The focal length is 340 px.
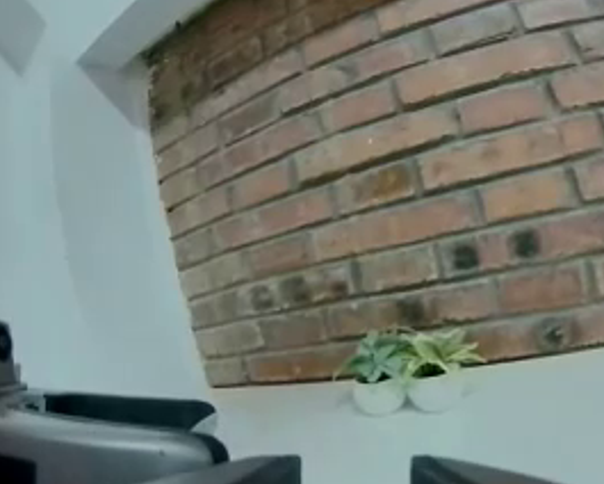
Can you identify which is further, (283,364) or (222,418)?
(283,364)

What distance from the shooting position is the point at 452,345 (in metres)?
0.31

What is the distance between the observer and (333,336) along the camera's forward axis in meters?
0.50

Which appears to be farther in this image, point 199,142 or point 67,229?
point 199,142

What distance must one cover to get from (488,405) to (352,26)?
533mm

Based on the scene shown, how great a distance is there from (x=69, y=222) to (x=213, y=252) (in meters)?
0.24

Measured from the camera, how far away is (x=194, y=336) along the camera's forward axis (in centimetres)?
64.1

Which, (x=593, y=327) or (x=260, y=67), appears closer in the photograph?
(x=593, y=327)

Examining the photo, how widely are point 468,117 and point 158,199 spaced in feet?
1.85

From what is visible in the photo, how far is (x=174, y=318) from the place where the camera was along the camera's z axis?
24.63 inches

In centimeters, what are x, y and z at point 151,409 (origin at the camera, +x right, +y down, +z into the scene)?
(-9.0, 9.5, 18.1)

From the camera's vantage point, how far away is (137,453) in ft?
0.26

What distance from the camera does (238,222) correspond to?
0.58 metres

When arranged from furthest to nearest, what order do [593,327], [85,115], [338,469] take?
1. [85,115]
2. [593,327]
3. [338,469]

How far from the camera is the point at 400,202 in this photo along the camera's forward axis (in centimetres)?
44.7

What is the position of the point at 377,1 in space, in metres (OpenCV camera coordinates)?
(0.100, -0.356, 0.455)

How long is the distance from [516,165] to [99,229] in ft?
2.08

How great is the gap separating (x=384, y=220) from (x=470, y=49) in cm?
25.9

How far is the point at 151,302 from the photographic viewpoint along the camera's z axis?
59.9cm

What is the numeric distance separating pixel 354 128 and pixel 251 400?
0.44 meters

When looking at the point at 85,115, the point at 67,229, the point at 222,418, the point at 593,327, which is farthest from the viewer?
the point at 85,115

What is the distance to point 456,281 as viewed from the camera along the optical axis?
408mm

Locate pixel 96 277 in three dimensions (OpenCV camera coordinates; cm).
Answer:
(-33.9, 5.1, 53.3)
